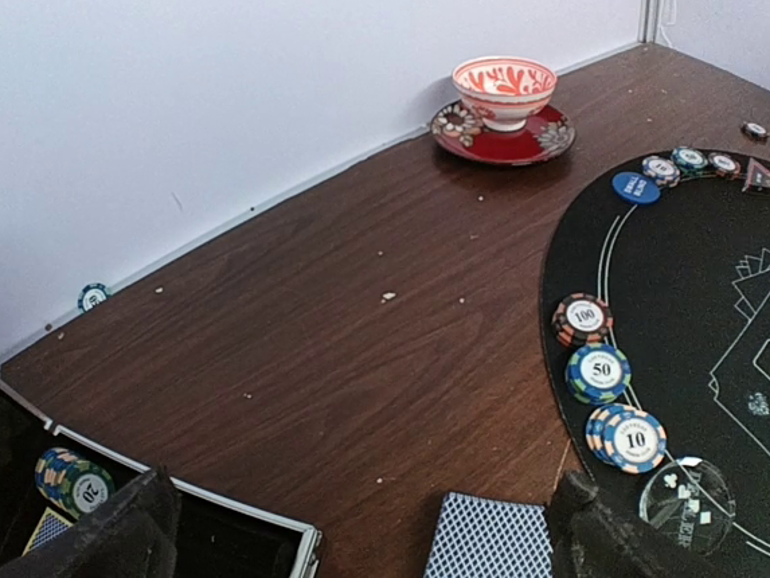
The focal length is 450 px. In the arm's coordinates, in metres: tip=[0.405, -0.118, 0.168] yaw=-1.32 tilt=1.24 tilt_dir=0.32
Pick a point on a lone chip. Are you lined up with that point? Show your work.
Lone chip: at (93, 296)
Going straight down, the gripper lands: below the image
Error right in the image ≈ -0.315 m
Error up in the image ≈ 0.252 m
Image right, in the arm's axes = (cos(yaw), sin(yaw)) = (cos(-1.32), sin(-1.32)) = (0.248, -0.969)
Image up, in the arm's axes = (-sin(yaw), cos(yaw)) = (0.969, 0.248)
Move = error right × image right + error up × image up = -0.315 × (0.248, -0.969) + 0.252 × (0.969, 0.248) = (0.166, 0.368) m
New position = tip + move = (0.405, -0.118) + (0.166, 0.368) = (0.571, 0.250) m
Distance to move = √(0.166² + 0.368²) = 0.404 m
Lined up (within 0.02 m)? 0.404 ≥ 0.02, so no
